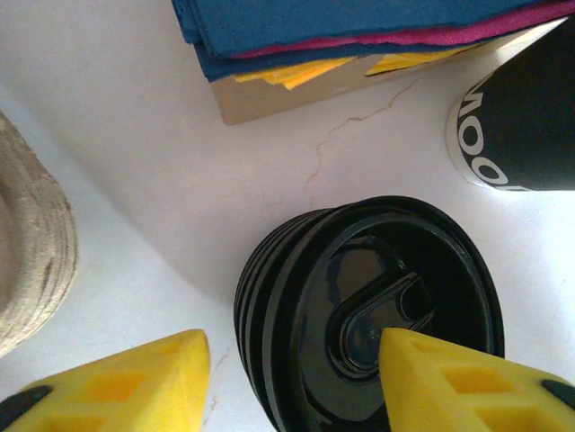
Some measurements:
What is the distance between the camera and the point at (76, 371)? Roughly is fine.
approx. 7cm
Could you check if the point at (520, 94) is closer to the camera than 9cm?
no
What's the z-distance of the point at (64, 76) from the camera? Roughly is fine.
approx. 16cm
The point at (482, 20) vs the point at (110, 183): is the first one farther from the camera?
no
